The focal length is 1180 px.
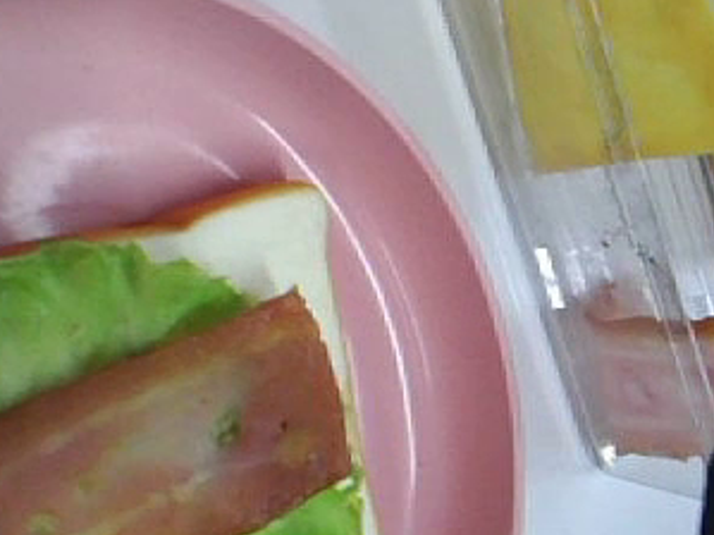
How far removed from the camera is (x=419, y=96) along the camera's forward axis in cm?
32.2

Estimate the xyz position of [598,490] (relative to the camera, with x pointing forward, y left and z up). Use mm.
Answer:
(365, -74, -68)

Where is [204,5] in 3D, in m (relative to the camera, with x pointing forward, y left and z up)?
(0.238, 0.031, 0.053)

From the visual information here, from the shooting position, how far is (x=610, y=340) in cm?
33.7

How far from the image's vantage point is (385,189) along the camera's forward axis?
276mm

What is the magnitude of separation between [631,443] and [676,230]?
0.08m

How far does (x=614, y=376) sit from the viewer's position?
1.116ft

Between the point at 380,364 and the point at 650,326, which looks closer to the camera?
the point at 380,364

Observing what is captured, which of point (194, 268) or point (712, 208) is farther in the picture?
point (712, 208)

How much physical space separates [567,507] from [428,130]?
0.398ft

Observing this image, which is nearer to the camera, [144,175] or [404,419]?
[144,175]

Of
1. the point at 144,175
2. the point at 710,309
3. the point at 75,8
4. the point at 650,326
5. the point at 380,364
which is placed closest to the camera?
the point at 75,8

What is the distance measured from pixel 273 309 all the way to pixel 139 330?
0.03 meters

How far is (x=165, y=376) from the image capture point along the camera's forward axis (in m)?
0.23

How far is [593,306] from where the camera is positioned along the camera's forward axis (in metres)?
0.34

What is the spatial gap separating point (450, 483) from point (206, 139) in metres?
0.11

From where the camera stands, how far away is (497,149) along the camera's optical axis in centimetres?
33.7

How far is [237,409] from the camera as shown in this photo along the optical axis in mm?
232

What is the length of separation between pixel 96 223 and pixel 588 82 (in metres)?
0.13

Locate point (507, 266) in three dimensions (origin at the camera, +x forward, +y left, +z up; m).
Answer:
(0.342, -0.044, 0.000)

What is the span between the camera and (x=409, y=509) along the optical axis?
0.968 feet

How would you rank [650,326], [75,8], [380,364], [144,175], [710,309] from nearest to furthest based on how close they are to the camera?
[75,8] < [144,175] < [380,364] < [650,326] < [710,309]
